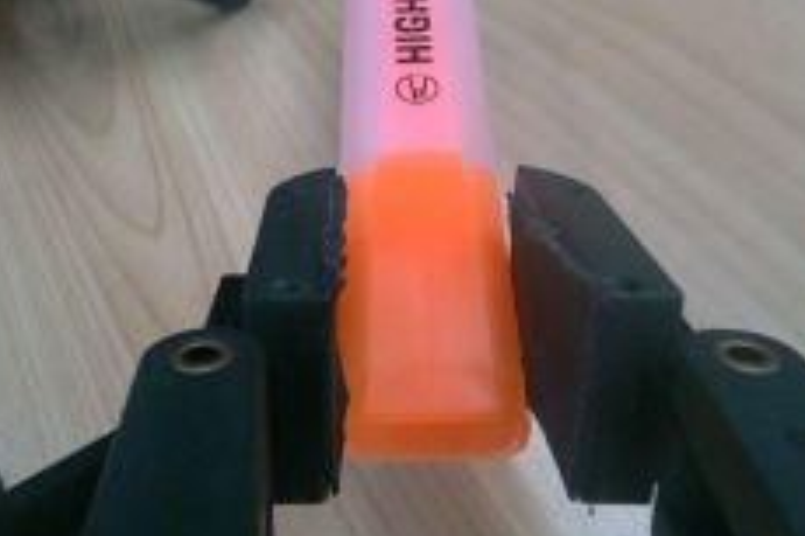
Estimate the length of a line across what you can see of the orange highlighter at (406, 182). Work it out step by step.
True span ≈ 2.0 cm
Opposite edges: (348, 187), (495, 175)
Apparent span = √((495 - 348)² + (187 - 175)²) = 147 px
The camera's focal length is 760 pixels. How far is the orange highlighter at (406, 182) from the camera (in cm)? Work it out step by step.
Depth = focal length × true span / apparent span = 760 × 2.0 / 147 = 10.3 cm
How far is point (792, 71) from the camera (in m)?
0.173
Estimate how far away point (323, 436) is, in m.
0.077
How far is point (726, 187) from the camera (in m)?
0.157
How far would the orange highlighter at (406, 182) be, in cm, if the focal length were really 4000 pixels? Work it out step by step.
Depth = focal length × true span / apparent span = 4000 × 2.0 / 147 = 54.4 cm
